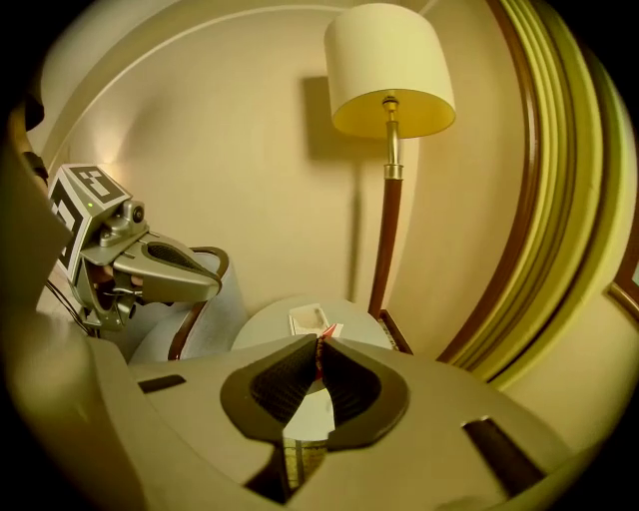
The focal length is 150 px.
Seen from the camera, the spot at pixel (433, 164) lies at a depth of 56 centimetres.
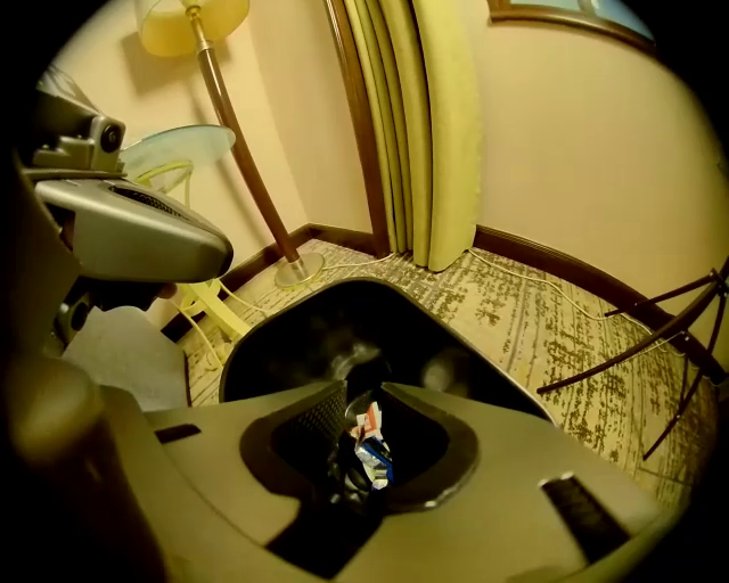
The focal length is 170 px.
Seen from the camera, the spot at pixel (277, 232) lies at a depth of 67 centimetres.
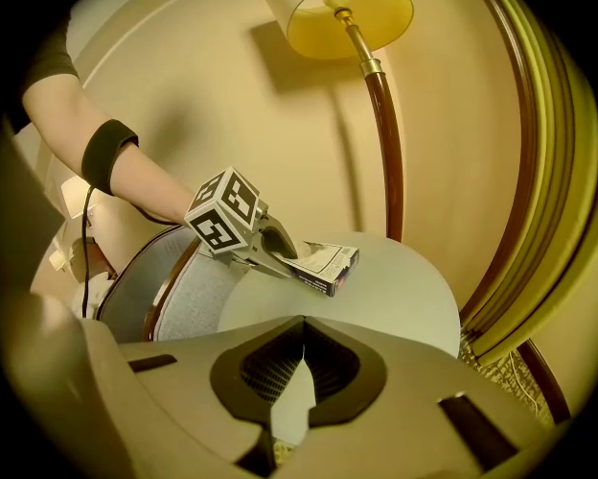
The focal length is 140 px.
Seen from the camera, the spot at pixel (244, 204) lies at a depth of 18 centimetres.
